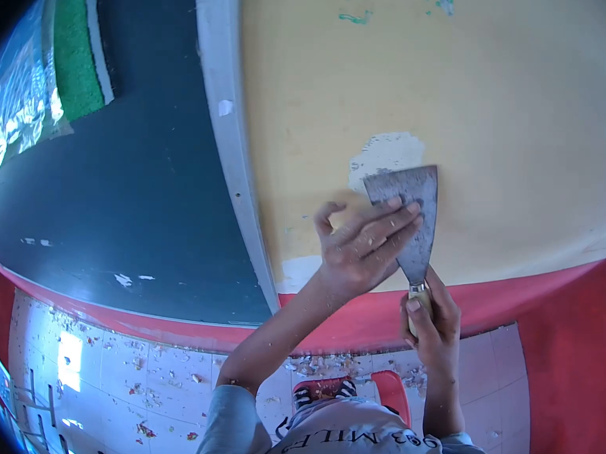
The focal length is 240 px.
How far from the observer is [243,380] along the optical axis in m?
0.30

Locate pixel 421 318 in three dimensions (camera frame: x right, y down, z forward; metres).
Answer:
(0.121, 0.095, 0.218)

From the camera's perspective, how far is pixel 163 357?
1450 millimetres

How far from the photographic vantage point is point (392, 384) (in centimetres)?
88.8

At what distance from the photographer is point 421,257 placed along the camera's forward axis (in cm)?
22.8

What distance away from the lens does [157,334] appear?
1.45 meters

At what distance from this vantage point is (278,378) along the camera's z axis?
1440mm

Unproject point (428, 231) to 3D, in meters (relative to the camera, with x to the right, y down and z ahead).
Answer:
(0.125, 0.004, 0.220)

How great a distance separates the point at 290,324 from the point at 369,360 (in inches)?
62.19

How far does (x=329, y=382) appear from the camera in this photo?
114.3 cm

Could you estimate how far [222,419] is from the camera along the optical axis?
0.723ft

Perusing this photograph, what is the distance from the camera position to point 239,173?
0.648ft

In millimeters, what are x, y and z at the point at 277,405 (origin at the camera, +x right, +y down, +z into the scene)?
(-209, 1230, 1354)
